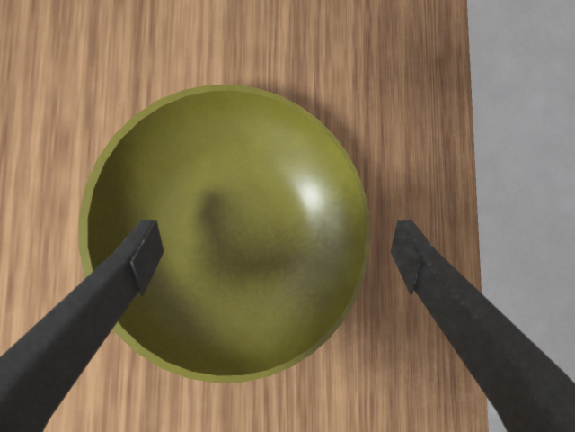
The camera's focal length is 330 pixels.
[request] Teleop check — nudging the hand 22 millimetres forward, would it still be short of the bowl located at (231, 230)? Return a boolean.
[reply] True
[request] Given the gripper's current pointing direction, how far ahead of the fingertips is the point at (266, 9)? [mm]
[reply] 136 millimetres.
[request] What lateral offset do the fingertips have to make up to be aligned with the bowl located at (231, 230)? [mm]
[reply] Left 27 millimetres.
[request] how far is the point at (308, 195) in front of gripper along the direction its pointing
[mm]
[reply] 62 millimetres.
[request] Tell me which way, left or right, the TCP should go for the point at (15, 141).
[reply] Left.
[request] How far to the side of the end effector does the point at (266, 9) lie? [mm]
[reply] Left 7 millimetres.
